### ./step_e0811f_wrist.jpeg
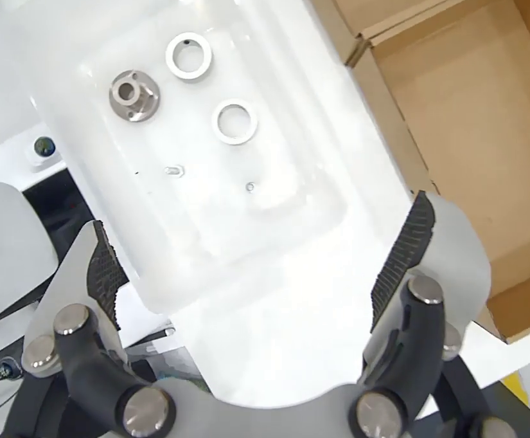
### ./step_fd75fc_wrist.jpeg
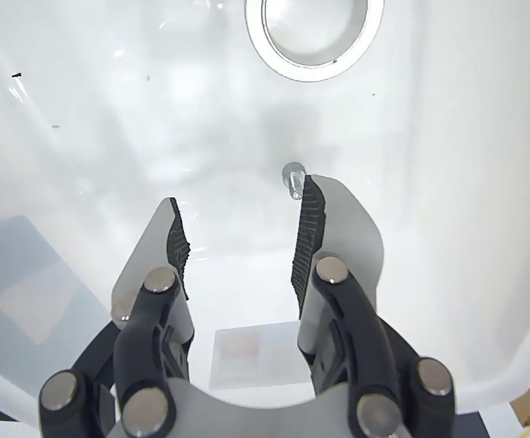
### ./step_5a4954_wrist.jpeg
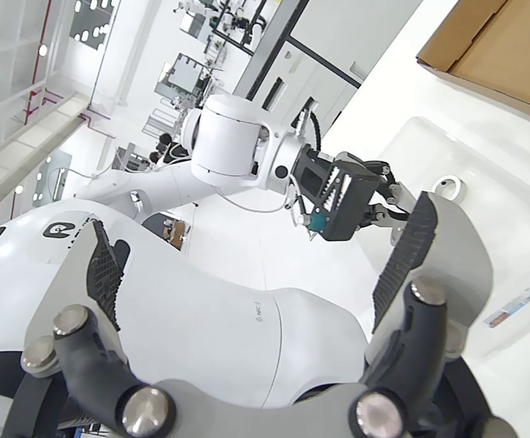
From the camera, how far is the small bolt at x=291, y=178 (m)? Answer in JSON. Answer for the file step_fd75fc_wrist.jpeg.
{"answer_m": 0.163}
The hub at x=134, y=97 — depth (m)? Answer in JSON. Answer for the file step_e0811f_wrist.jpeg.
{"answer_m": 0.319}
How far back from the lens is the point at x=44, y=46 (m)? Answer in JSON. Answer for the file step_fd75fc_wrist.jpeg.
{"answer_m": 0.121}
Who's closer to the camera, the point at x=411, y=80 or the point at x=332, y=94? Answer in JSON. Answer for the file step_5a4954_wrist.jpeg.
{"answer": "point at x=411, y=80"}
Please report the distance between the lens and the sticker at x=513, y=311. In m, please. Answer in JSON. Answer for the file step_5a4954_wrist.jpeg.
{"answer_m": 0.345}
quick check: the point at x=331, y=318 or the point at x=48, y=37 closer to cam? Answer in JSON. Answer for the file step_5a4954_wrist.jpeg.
{"answer": "point at x=331, y=318"}
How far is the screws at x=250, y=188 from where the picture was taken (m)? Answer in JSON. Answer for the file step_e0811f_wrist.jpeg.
{"answer_m": 0.352}
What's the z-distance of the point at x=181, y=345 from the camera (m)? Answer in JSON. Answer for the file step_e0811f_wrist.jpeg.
{"answer_m": 0.989}
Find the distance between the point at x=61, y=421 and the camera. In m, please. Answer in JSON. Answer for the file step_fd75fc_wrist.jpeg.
{"answer_m": 0.063}
